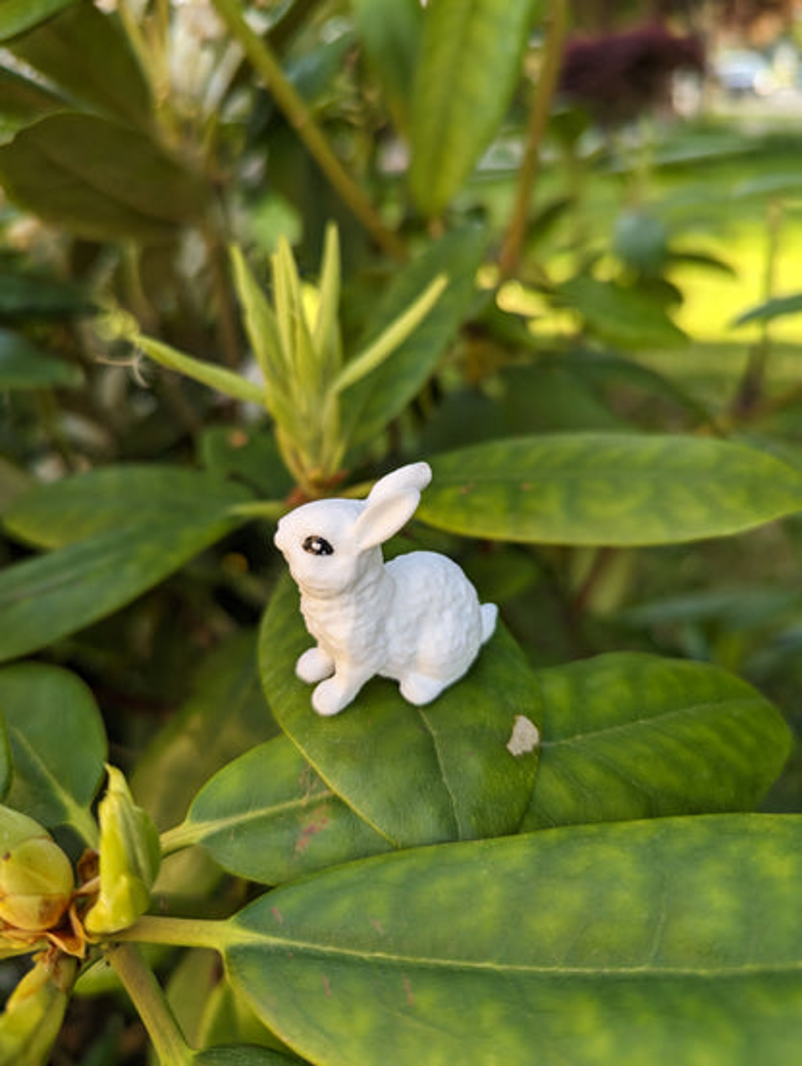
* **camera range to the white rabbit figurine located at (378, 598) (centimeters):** 22
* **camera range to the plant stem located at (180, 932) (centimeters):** 21
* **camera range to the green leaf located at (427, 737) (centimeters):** 22
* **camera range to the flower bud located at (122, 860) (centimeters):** 19
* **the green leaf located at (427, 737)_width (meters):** 0.04
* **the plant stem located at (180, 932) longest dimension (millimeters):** 18
